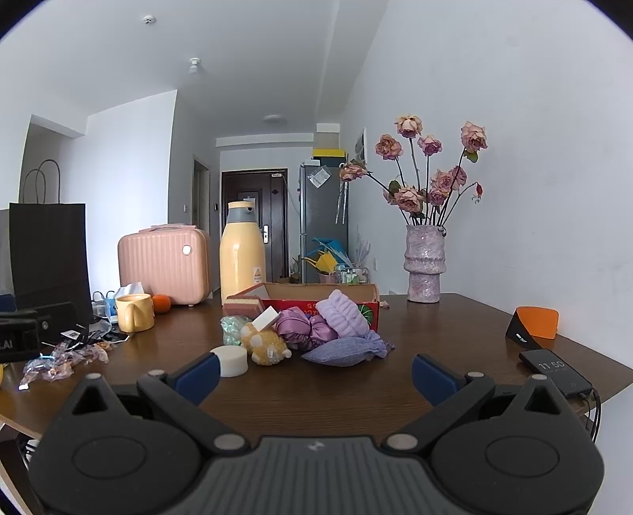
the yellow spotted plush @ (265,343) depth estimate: 447 mm
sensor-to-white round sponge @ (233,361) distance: 417 mm
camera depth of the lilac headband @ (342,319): 487 mm
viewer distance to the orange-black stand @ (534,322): 513 mm
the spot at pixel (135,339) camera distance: 549 mm
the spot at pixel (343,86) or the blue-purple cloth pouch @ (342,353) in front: the blue-purple cloth pouch @ (342,353)
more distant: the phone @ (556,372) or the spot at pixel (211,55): the spot at pixel (211,55)
